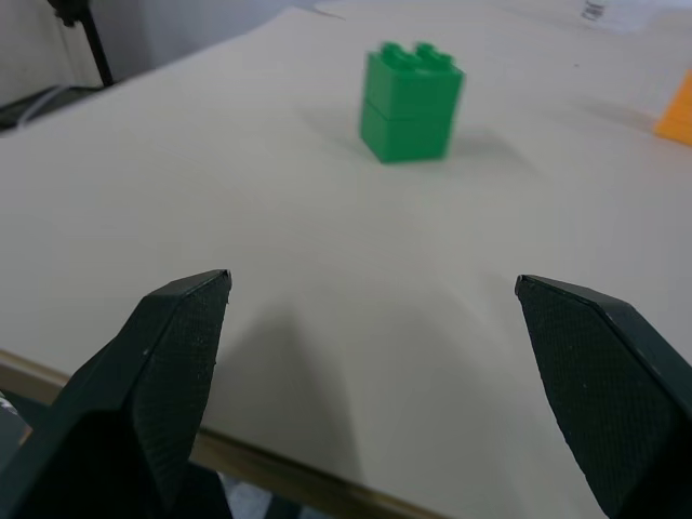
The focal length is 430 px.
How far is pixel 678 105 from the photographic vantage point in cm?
22.5

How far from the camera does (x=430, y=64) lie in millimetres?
182

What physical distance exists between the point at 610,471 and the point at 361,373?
0.06 metres

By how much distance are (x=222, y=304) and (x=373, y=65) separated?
0.14 m

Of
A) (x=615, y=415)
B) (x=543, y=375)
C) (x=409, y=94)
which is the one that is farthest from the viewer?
(x=409, y=94)

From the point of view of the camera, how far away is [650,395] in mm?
60

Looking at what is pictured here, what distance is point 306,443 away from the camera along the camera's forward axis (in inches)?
3.67

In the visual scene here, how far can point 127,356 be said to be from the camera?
62 mm

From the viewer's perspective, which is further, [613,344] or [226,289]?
[226,289]

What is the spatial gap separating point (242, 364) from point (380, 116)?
131mm

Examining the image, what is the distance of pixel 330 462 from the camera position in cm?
9.1

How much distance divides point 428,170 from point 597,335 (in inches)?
5.26

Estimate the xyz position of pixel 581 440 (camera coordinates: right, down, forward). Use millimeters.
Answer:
(42, 32, 75)

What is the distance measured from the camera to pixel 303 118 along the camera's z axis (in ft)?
0.74

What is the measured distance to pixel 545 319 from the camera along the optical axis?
0.295 feet

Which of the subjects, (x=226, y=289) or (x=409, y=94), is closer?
(x=226, y=289)

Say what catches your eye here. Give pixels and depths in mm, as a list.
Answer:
- green cube (411,104): 182 mm

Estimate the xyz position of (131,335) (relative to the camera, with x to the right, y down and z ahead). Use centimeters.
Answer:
(-3.3, 1.2, 6.6)
